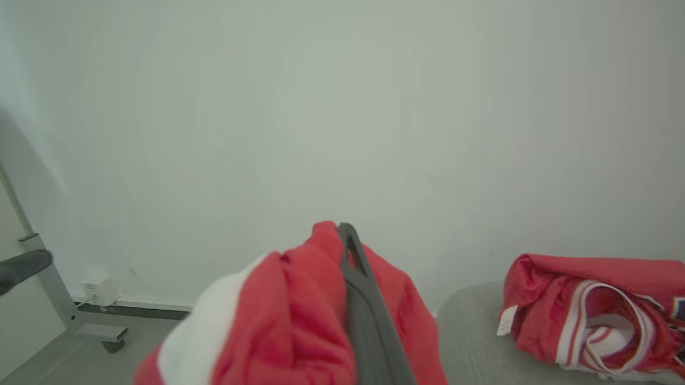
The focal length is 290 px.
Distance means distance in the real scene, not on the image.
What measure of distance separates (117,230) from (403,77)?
84.4 cm

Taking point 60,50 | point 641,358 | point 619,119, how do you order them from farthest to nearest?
1. point 60,50
2. point 619,119
3. point 641,358

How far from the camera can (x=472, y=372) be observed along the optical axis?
1.009 ft

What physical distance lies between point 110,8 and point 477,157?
82.5cm

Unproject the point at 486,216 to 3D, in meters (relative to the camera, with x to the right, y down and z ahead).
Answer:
(0.303, 0.052, 0.600)

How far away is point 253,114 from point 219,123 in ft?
0.28

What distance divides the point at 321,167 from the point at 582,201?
20.93 inches

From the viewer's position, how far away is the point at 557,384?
25.6 centimetres

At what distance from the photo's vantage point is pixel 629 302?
0.23 metres

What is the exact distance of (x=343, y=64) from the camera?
53.9 centimetres

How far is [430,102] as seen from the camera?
539 millimetres

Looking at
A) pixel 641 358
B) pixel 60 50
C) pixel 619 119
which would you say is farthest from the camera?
pixel 60 50

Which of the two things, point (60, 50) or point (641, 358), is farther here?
point (60, 50)

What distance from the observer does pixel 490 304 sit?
375 millimetres

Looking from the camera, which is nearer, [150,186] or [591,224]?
[591,224]

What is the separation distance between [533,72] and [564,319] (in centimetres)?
42.8

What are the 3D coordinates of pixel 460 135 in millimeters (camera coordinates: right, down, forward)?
(227, -110, 552)

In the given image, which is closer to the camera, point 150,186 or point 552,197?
point 552,197

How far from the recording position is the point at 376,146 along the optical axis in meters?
0.58

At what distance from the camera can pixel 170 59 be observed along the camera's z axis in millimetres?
583

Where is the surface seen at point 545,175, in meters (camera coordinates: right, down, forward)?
(0.396, -0.033, 0.554)

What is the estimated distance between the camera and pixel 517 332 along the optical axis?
281 mm

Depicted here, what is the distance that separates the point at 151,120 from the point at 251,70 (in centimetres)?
27.9
